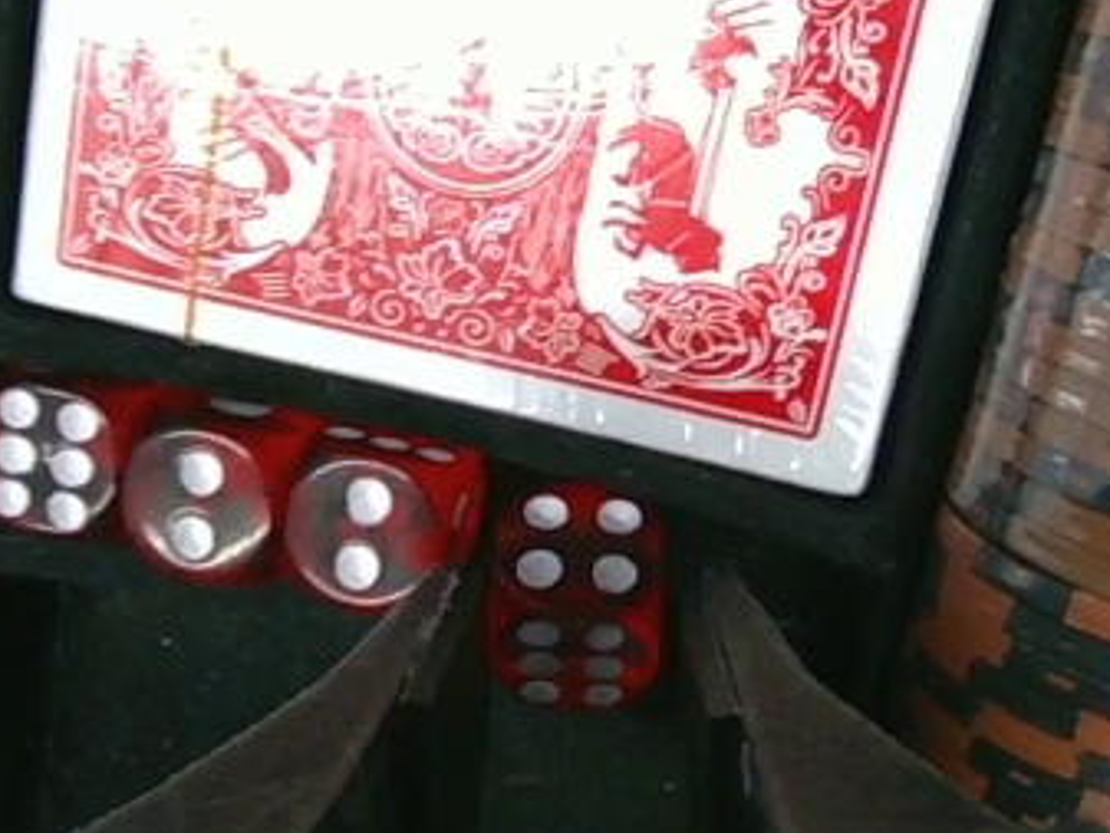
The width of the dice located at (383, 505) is 0.8 in.
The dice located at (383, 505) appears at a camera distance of 5.8 in.
